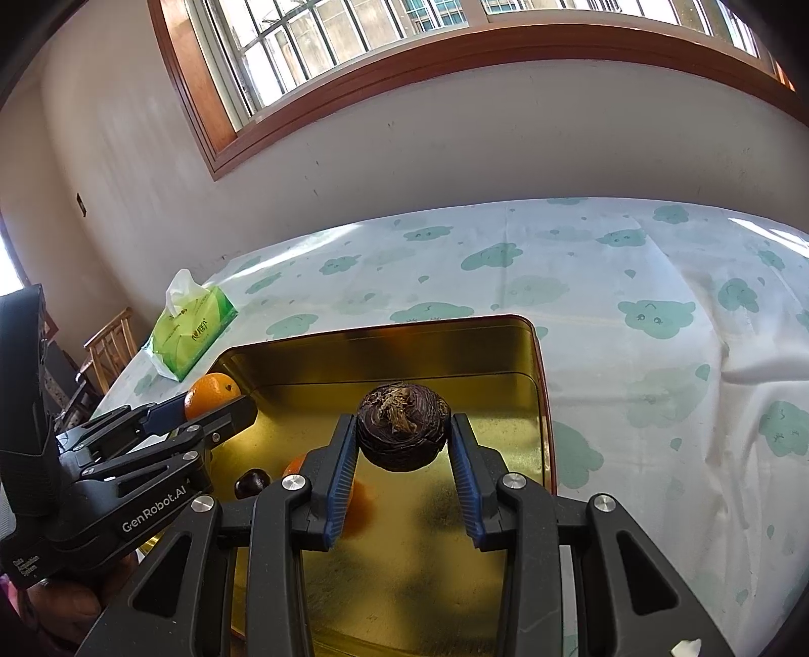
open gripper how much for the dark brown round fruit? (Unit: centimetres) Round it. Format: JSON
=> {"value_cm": 3}
